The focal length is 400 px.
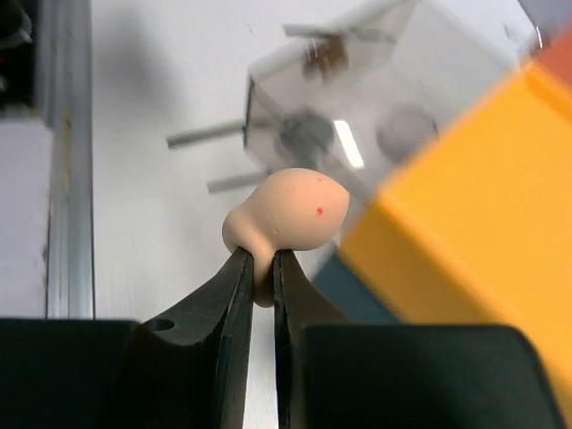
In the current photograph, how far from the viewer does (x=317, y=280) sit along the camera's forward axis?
295 millimetres

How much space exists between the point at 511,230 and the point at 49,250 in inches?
15.07

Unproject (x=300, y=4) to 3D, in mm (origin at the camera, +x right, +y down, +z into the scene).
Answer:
(21, -313, 590)

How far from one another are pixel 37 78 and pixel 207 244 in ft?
0.928

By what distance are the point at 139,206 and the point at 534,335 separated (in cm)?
36.0

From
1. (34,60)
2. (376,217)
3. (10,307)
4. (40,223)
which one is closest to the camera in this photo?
(376,217)

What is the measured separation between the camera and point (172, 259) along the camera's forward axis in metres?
0.397

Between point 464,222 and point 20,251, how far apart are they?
380mm

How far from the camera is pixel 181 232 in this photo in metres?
0.410

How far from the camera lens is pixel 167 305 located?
37.8cm

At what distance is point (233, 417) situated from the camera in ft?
0.321

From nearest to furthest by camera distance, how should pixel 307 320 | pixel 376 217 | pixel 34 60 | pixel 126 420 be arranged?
1. pixel 126 420
2. pixel 307 320
3. pixel 376 217
4. pixel 34 60

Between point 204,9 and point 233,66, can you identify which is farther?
point 204,9

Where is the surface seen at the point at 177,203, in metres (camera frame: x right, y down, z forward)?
(-0.115, -0.012, 0.423)

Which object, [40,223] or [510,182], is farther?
[40,223]

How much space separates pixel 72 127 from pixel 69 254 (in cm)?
15.1

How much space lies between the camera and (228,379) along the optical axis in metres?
0.085

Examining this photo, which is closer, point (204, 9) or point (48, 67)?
point (48, 67)

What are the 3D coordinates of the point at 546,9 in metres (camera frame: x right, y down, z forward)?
(0.428, -0.335, 0.648)

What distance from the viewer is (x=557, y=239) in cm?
20.0

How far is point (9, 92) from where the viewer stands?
435 millimetres

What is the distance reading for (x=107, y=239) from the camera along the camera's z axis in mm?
394

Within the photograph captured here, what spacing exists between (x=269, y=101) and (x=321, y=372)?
214 millimetres
